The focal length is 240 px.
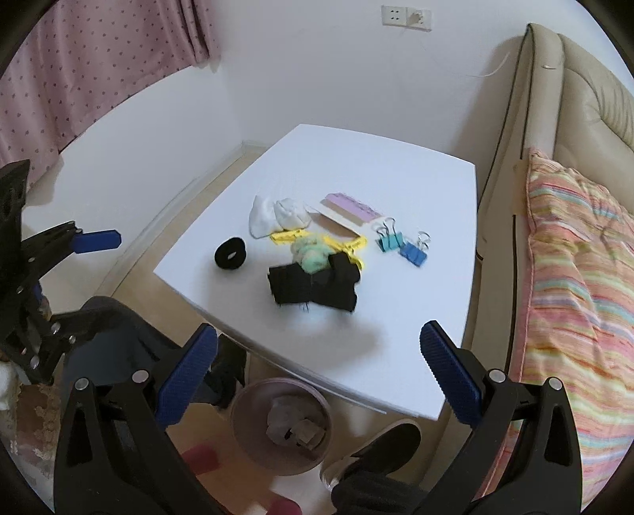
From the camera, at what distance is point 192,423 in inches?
20.96

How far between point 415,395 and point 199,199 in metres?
1.241

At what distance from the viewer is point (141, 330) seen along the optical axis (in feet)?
0.871

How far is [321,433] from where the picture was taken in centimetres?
48.1

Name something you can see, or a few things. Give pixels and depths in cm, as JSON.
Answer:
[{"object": "folded black cloth", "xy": [313, 287], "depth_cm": 20.3}, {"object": "green-white crumpled wad", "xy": [311, 256], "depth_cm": 22.0}]

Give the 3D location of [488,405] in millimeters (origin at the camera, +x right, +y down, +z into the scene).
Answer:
(53, 45, 50)

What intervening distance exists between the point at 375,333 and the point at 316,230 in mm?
132

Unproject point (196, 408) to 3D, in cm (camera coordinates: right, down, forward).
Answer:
(-36.0, 45.1, 56.1)

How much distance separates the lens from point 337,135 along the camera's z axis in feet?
1.332

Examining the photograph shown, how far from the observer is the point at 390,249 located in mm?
247

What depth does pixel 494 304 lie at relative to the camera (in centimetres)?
46.5

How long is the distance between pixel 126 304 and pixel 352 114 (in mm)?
1262

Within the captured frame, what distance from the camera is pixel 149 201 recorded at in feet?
3.029

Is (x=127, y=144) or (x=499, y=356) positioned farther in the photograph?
(x=127, y=144)

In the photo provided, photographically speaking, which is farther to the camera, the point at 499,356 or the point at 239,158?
the point at 239,158

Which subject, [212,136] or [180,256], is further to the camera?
[212,136]

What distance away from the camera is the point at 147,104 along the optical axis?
69.9cm

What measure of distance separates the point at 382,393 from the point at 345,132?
1.363 feet
